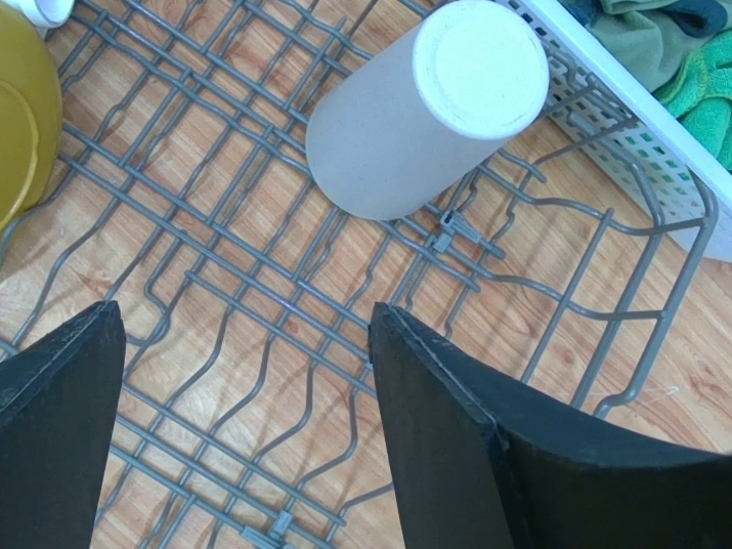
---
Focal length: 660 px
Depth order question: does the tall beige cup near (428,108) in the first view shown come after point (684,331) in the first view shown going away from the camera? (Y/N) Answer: N
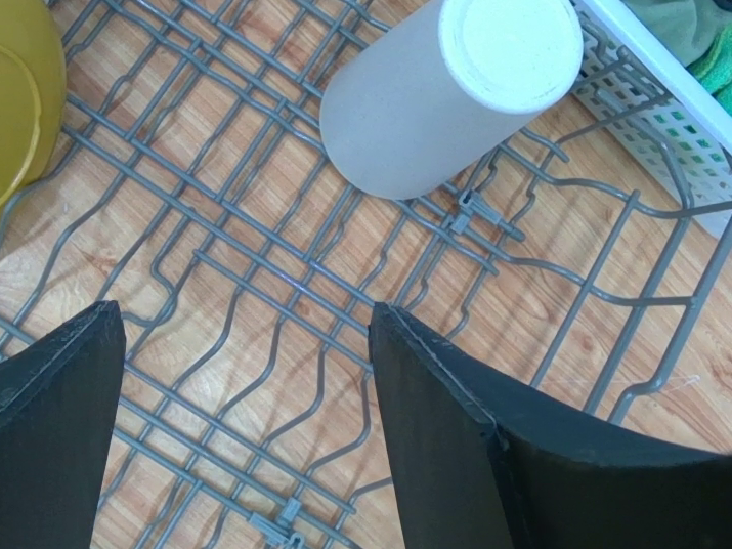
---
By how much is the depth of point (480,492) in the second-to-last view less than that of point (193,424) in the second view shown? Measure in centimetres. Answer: 26.1
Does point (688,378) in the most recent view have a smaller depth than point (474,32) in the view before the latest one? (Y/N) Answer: N
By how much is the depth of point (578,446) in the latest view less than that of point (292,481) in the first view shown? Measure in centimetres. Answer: 29.9
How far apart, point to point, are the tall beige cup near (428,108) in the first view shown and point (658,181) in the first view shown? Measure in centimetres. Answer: 21.2
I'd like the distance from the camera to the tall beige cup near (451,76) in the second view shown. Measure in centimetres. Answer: 25.6
